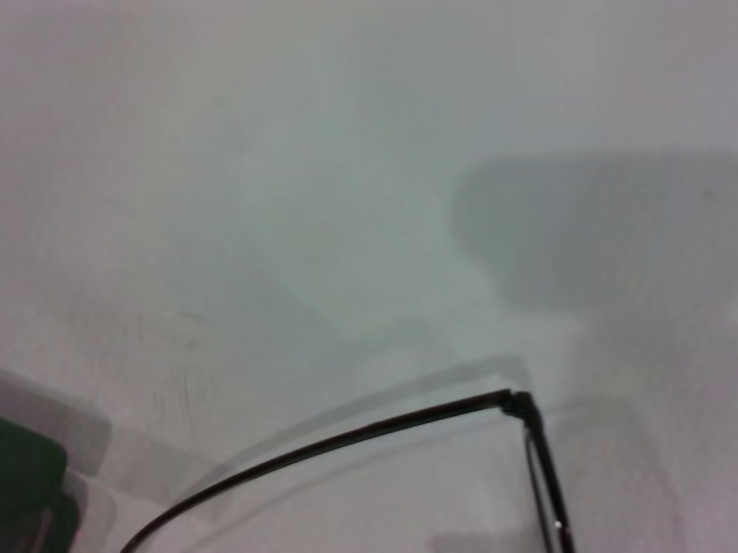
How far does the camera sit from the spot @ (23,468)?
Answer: around 9.0 inches
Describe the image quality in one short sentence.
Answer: The image is soft and a little blurry, with low detail.
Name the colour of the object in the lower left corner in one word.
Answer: Green
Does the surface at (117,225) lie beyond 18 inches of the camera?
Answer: no
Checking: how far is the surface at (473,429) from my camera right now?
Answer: around 9.4 inches
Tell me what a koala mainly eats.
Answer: A koala mainly eats eucalyptus leaves.
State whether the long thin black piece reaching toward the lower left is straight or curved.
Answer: Gently curved
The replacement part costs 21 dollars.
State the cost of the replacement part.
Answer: 21 dollars
